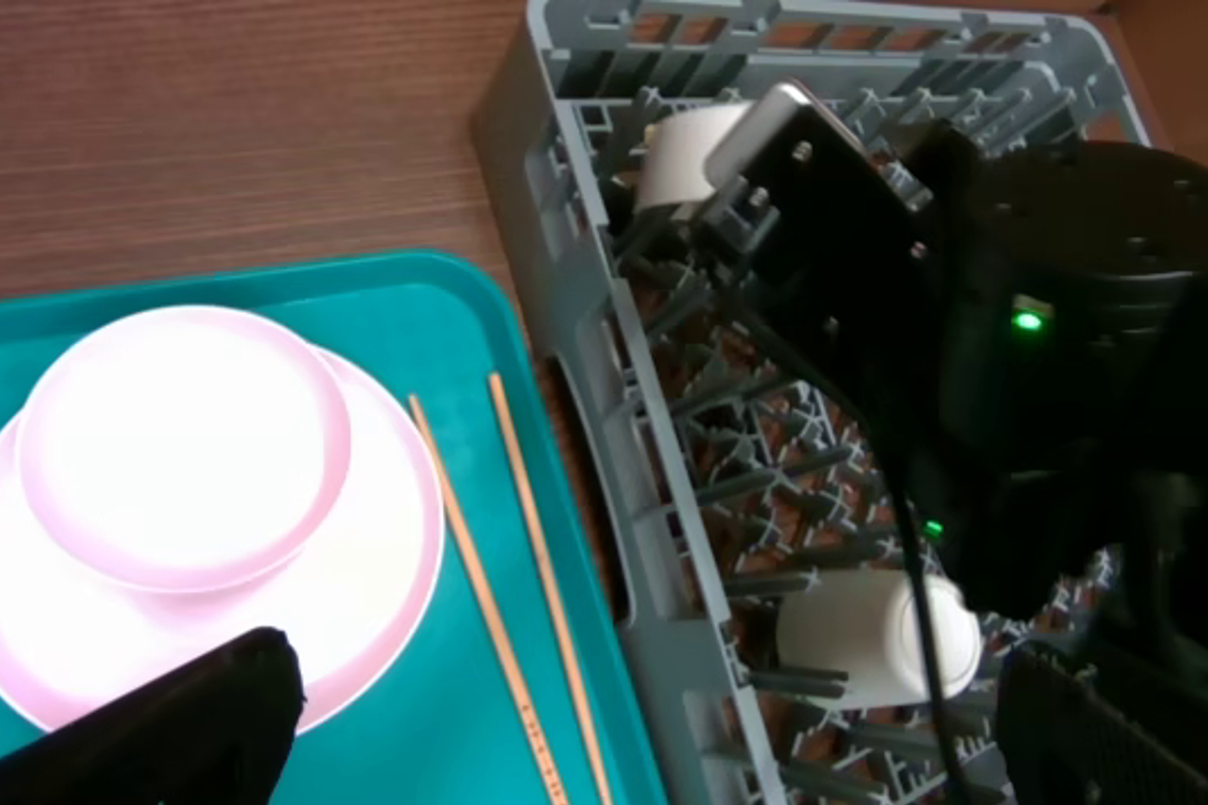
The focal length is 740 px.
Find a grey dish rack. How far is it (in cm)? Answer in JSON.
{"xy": [736, 478], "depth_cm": 42.2}
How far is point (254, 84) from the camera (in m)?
0.399
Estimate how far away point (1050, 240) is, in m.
0.149
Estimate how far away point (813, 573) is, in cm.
36.9
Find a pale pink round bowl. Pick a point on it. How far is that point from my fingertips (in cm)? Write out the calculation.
Where the fingertips would meet: at (644, 669), depth ≈ 9.5 cm
Pale pink round bowl: at (184, 410), depth ≈ 33.8 cm
Ahead = object depth - fingertip depth = 33.8 - 9.5 = 24.3 cm
Right of the fingertips ≈ -21.5 cm
Down from the fingertips ≈ -3.3 cm
Total distance = √(ahead² + right² + down²) = √(24.3² + (-21.5)² + (-3.3)²) = 32.6 cm
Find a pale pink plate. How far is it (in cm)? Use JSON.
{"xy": [73, 636], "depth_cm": 30.3}
